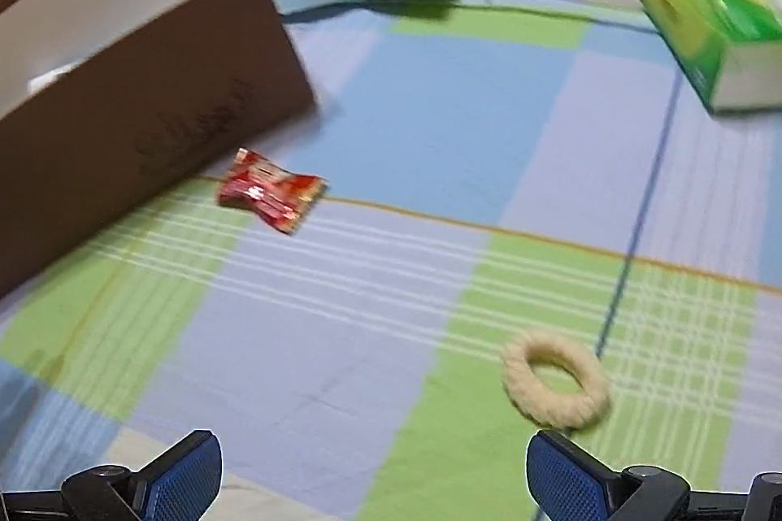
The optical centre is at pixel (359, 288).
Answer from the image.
Relative to the camera, where is the red candy wrapper? Axes are x right, y up, z forward; units are m.
(-0.057, 0.063, 0.363)
